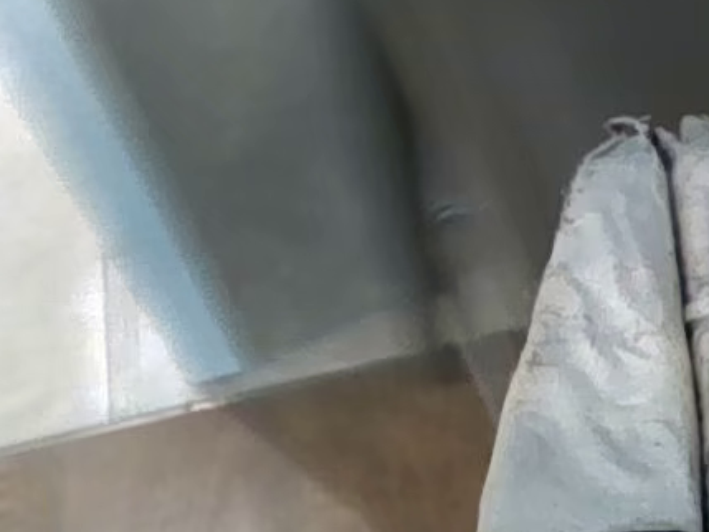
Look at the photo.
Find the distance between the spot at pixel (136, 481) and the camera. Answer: Approx. 83.5 centimetres
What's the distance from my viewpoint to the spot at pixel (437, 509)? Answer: Approx. 78.2 centimetres
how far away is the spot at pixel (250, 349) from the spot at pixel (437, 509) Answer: Approx. 19.9 centimetres
